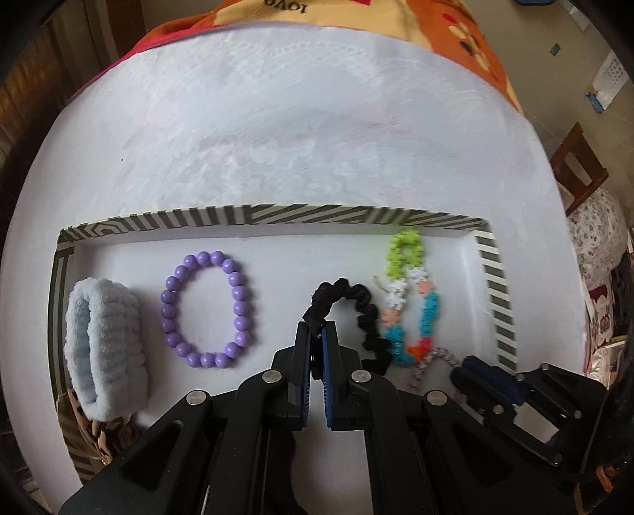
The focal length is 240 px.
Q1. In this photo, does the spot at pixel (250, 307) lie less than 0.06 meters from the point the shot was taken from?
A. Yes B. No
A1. B.

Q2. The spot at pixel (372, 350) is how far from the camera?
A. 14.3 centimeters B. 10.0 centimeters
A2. A.

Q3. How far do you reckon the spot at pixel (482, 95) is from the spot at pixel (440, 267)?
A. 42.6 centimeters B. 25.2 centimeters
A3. B.

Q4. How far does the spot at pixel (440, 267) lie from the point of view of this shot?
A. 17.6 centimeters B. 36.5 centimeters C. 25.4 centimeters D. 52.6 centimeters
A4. A.

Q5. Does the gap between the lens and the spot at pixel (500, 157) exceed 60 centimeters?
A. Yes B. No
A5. B.

